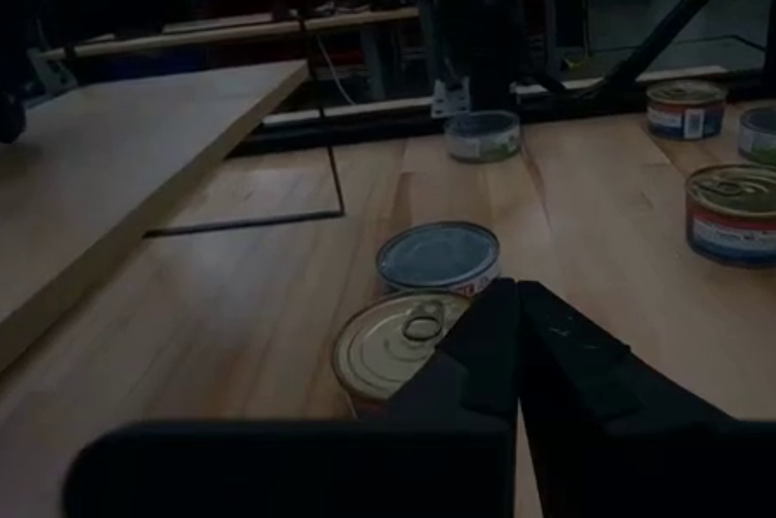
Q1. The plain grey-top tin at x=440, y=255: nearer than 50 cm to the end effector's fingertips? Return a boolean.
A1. True

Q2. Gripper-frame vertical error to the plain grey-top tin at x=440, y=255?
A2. 10.4 cm down

